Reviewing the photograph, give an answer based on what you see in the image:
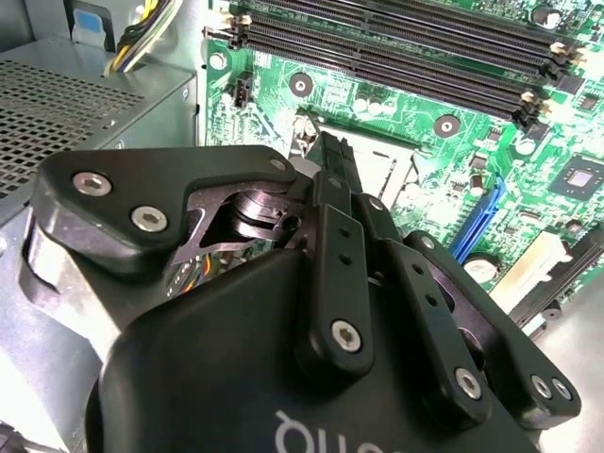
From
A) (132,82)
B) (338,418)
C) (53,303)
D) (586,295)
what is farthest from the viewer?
(586,295)

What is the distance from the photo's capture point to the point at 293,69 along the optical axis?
18.3 cm

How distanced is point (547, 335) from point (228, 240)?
254 mm

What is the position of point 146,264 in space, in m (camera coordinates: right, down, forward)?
(-0.030, 0.008, 0.074)

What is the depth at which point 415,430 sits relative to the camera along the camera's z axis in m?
0.068

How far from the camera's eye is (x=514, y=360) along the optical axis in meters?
0.095

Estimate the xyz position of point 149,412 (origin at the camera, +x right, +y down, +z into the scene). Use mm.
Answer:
(-20, 25, 50)

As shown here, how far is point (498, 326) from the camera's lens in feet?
0.342

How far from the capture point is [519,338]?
0.104 metres

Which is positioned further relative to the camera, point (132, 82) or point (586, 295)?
point (586, 295)

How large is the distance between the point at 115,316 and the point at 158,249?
1.4 cm

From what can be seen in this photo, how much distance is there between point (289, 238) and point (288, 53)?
97 millimetres

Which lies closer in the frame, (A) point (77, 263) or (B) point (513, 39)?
(A) point (77, 263)

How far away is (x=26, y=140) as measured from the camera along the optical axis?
13.4 cm

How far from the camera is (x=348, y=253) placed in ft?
0.307

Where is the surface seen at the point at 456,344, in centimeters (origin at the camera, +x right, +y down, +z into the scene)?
(3.4, 2.6, 8.2)

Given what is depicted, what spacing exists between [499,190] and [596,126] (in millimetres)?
49

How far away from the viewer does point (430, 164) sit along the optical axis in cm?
19.9

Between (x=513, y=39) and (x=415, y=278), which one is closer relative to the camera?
(x=415, y=278)

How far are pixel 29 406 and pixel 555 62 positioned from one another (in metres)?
0.249

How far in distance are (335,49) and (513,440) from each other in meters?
0.156

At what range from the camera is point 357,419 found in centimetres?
6.4

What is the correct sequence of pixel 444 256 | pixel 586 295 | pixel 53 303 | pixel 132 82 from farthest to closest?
pixel 586 295, pixel 132 82, pixel 444 256, pixel 53 303
